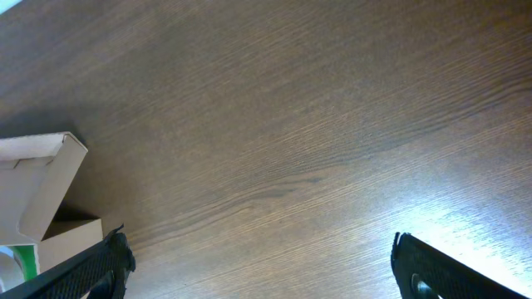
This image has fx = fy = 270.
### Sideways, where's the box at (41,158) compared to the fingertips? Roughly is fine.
32 cm left

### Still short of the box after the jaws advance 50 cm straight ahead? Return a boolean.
false

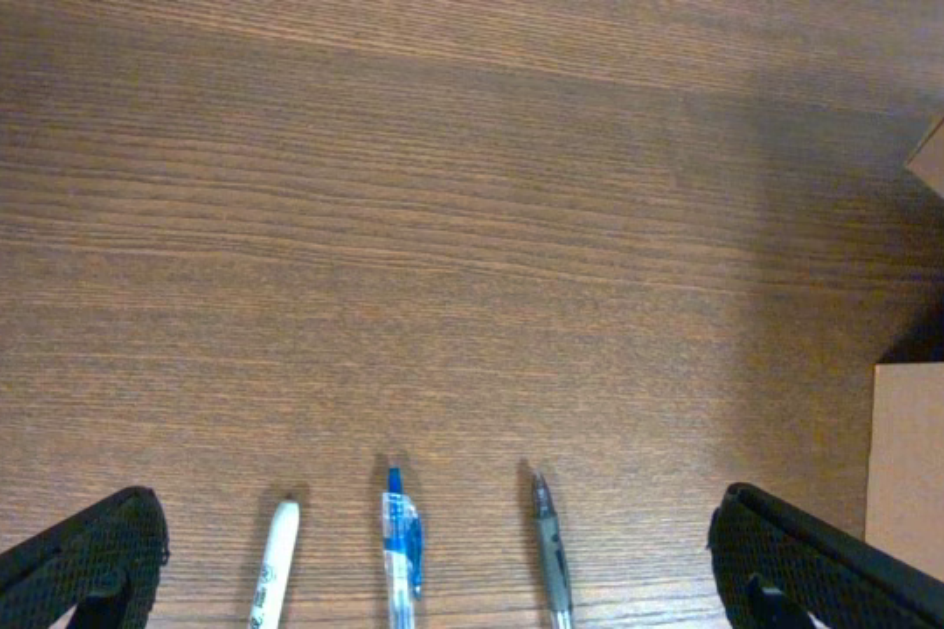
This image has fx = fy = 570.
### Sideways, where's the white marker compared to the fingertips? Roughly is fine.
7 cm left

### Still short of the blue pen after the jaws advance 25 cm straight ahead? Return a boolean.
false

